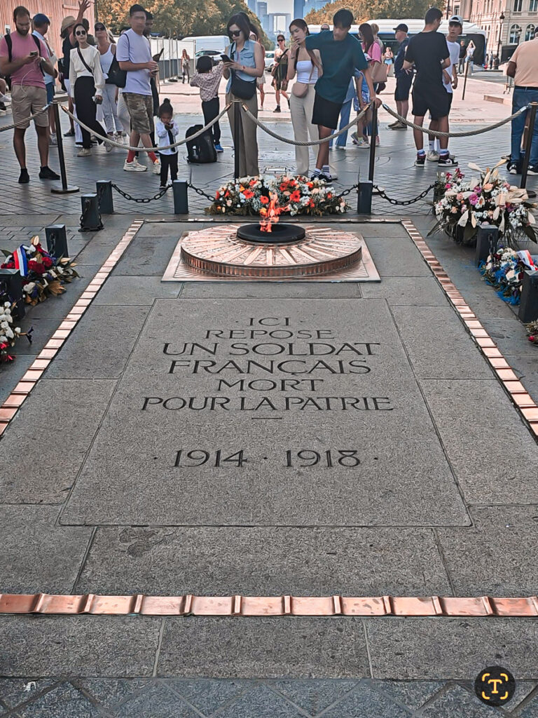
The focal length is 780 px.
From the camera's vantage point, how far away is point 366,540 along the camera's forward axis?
10.2 ft

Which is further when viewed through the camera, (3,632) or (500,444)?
(500,444)

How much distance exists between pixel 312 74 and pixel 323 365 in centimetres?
600

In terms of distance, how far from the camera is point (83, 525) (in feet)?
10.5

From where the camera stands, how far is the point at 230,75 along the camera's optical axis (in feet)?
31.1

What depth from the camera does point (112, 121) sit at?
1284cm

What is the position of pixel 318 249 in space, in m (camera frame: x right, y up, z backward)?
(0.43, 0.94, -6.73)

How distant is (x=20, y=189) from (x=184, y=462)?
7.04m

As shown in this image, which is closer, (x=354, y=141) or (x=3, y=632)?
(x=3, y=632)

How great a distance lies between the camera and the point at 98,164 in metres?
11.3

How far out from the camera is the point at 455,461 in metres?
3.68

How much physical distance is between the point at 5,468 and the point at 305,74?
23.9 ft

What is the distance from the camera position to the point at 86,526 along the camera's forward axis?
3205mm

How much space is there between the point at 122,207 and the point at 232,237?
234 cm

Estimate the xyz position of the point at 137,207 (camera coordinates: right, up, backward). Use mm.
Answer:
(-1503, 1727, -8875)

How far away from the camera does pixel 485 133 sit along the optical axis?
14.8 metres

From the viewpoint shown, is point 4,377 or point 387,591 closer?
point 387,591

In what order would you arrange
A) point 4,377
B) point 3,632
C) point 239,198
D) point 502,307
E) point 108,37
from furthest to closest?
point 108,37
point 239,198
point 502,307
point 4,377
point 3,632

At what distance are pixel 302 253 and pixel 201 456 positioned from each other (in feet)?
10.7

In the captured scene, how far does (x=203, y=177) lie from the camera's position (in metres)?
10.4

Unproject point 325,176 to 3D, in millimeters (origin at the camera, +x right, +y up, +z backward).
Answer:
(718, 2323, -9875)

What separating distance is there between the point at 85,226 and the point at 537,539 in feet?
19.3

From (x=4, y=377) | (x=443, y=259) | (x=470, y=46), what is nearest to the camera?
(x=4, y=377)
